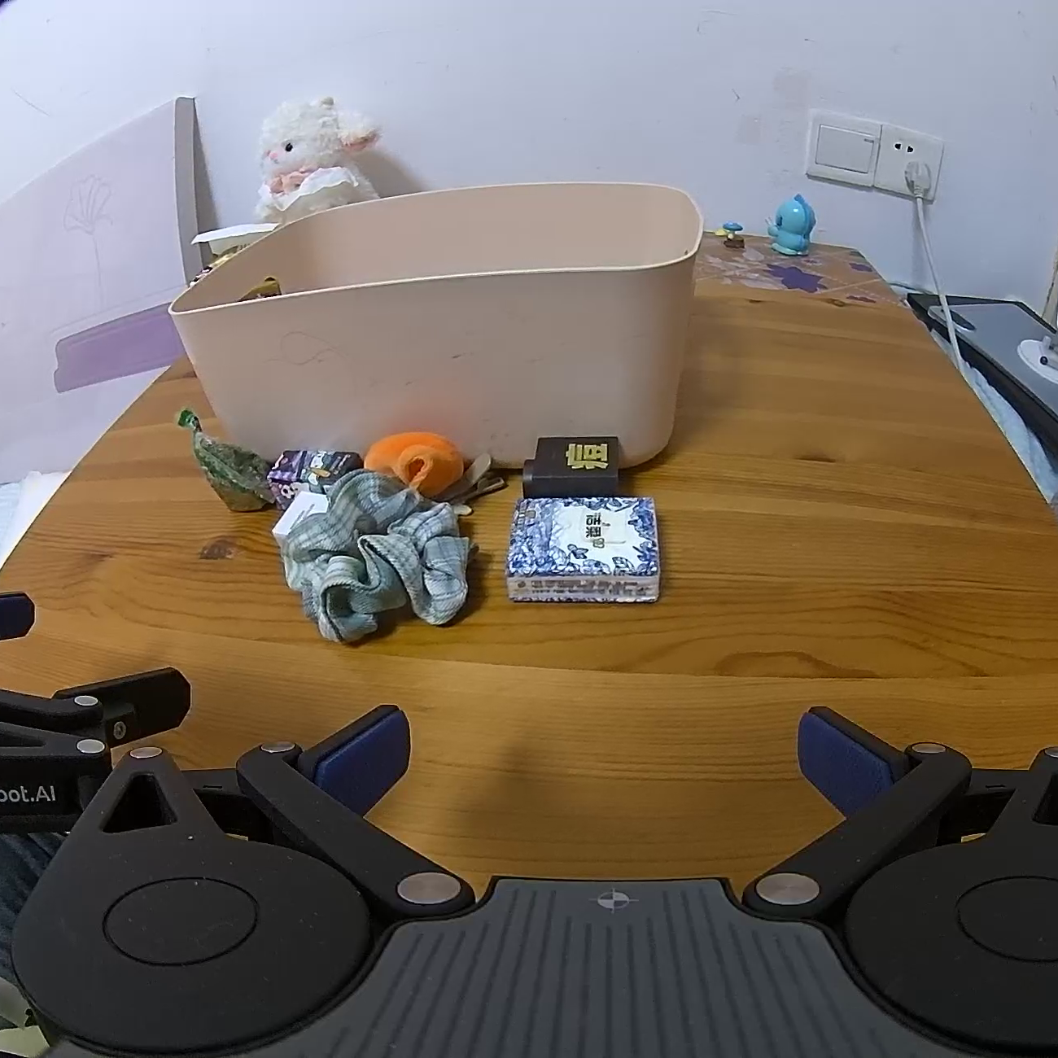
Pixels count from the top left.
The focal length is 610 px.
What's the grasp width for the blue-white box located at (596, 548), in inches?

It measures about 2.5 inches.

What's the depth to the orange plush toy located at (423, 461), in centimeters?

That's 25.7 centimeters.

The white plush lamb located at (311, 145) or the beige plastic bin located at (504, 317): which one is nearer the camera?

Pretty sure it's the beige plastic bin.

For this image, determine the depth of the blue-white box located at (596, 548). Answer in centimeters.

About 24.9 centimeters from the camera.

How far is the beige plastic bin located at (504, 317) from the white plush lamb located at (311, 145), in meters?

~0.504 meters

